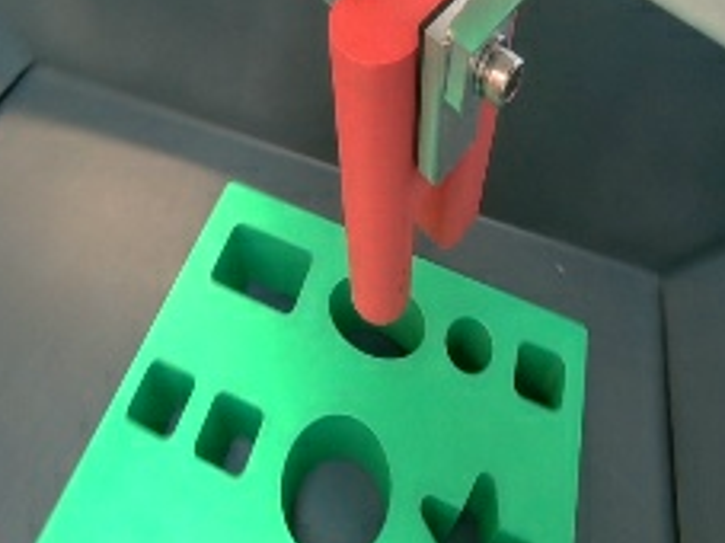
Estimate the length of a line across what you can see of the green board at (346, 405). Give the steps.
Real size ≈ 24.3 cm
Opposite edges: (113, 405), (582, 405)
Size in pixels = 582 − 113 = 469 px
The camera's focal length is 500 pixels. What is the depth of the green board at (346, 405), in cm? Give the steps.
Depth = focal length × real size / size in pixels = 500 × 24.3 / 469 = 25.9 cm
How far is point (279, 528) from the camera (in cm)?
22.8
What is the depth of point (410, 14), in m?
0.119
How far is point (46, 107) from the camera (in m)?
0.412
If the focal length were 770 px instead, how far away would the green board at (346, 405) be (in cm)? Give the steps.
Depth = focal length × real size / size in pixels = 770 × 24.3 / 469 = 39.9 cm
